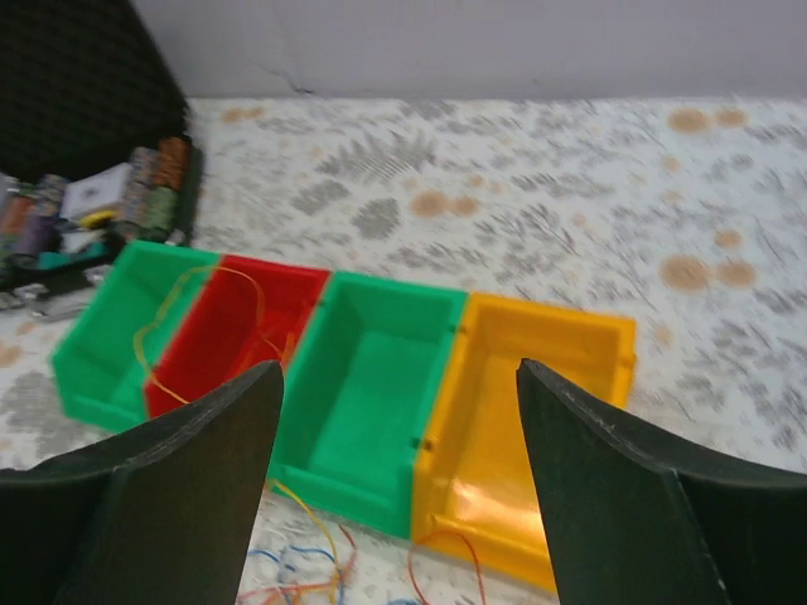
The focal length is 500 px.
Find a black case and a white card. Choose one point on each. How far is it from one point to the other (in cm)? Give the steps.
Black case: pixel (91, 93), depth: about 64.6 cm
White card: pixel (98, 192), depth: about 66.3 cm
Offset across the image: about 12.6 cm
Depth offset = 66.3 - 64.6 = 1.7 cm
Distance = sqrt(offset across the image^2 + depth offset^2) = sqrt(12.6^2 + 1.7^2) = 12.7 cm
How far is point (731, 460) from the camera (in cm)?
7.8
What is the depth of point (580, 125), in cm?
55.9
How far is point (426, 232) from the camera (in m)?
0.526
